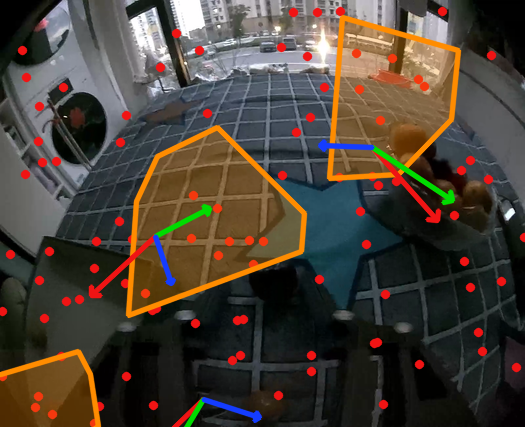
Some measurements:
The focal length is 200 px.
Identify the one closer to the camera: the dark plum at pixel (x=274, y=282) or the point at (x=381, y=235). The dark plum at pixel (x=274, y=282)
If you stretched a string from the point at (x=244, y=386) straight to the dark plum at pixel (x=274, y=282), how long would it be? Around 2.7 in
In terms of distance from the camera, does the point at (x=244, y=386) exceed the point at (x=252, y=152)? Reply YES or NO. NO
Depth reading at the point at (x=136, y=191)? Around 7.5 in
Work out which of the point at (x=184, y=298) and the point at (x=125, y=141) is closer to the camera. The point at (x=184, y=298)
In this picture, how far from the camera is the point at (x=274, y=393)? Around 3.4 in
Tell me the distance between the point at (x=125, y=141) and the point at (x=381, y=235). Around 15.2 in
